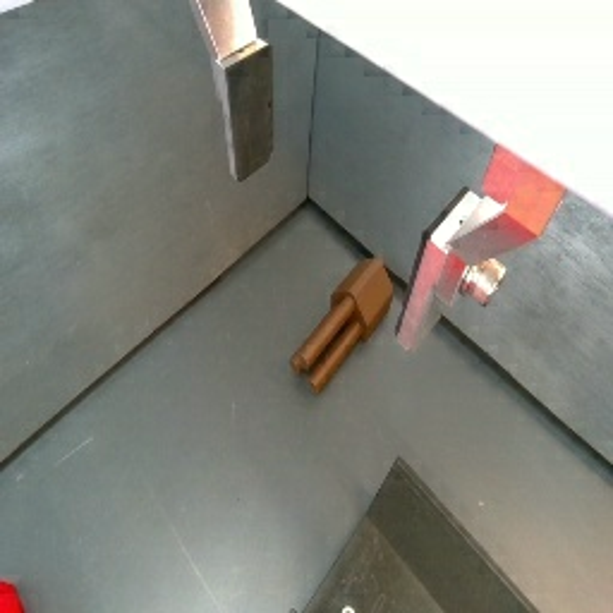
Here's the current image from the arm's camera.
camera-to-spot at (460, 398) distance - 31.0cm
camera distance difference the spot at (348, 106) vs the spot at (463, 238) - 28.6cm
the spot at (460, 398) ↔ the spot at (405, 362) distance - 4.9cm
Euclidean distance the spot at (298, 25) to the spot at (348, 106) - 8.5cm
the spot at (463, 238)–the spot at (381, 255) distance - 26.7cm
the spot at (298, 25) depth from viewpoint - 39.1cm
